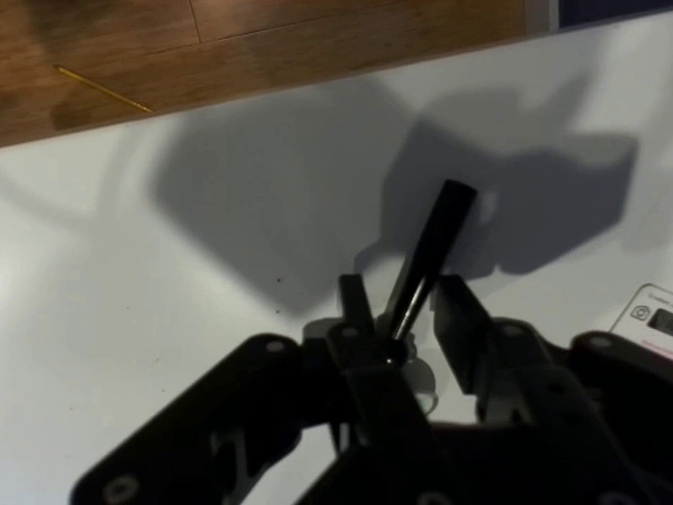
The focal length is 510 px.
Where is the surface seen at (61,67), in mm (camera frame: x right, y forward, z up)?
(-464, 846, 312)

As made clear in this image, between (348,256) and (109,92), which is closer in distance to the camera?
(348,256)

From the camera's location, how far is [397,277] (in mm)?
178

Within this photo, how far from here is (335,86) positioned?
0.502 ft

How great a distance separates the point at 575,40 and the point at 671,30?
2.9 cm

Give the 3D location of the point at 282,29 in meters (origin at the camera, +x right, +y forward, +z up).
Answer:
(-0.090, 0.856, 0.371)

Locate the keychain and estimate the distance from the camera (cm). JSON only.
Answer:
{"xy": [439, 229], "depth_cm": 16.3}

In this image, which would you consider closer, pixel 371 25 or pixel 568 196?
pixel 568 196

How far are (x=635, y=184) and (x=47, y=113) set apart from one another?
3.093ft

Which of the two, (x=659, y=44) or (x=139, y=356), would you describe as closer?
(x=659, y=44)

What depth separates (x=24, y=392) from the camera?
0.181 metres

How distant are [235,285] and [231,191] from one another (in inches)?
1.29

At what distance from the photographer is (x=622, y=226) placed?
0.593ft

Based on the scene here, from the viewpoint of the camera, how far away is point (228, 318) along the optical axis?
178 mm

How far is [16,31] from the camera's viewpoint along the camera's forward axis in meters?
0.820

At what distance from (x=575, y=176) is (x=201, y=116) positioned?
12.1cm

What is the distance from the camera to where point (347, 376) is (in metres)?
0.102

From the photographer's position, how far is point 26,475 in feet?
0.639
